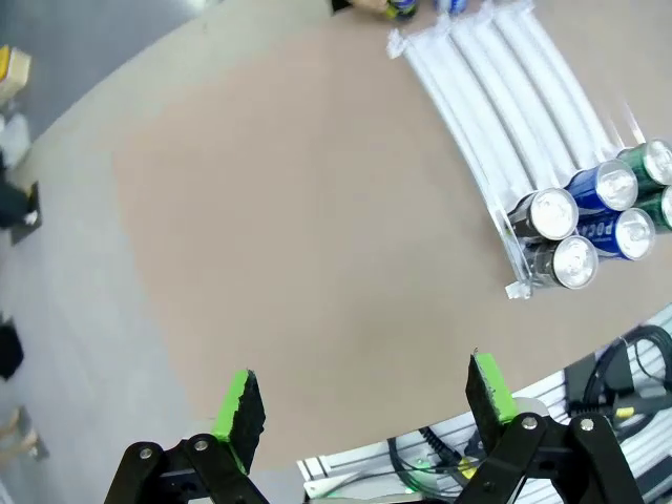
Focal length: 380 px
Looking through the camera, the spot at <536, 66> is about 43 centimeters away.
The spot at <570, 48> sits 43 centimeters from the camera.
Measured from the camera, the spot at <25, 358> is 173 centimeters away.
